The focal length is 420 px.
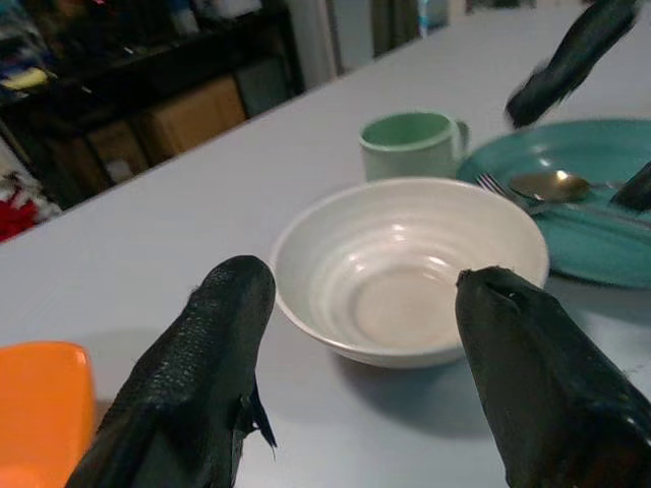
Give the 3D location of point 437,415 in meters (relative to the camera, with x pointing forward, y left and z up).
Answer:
(0.231, -0.060, -0.095)

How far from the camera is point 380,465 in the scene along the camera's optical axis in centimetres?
21.7

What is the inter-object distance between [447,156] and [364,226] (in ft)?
0.312

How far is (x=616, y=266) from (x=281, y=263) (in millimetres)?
224

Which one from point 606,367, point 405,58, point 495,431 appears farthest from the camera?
point 405,58

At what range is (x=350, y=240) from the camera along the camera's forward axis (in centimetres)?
32.3

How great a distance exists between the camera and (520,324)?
0.072 metres

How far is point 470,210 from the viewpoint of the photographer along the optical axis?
29.7 centimetres

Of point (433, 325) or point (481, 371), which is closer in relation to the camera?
point (481, 371)

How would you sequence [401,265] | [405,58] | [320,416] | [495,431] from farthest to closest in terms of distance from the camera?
[405,58], [401,265], [320,416], [495,431]

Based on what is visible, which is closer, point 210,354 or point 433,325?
point 210,354

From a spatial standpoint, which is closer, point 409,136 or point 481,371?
point 481,371

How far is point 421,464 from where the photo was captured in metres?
0.213

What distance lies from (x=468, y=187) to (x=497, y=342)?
23.5 centimetres

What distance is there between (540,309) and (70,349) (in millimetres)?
270

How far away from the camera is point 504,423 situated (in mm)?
78

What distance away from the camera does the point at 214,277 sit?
85 millimetres

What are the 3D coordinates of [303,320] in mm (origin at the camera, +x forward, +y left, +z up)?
(250, 16, -46)

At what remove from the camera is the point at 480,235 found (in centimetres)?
28.9

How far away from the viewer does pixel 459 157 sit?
1.246 ft

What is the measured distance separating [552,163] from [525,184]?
1.81 inches

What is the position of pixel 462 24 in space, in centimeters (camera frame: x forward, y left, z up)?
(88.4, -28.6, 47.4)

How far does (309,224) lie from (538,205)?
19.0 cm
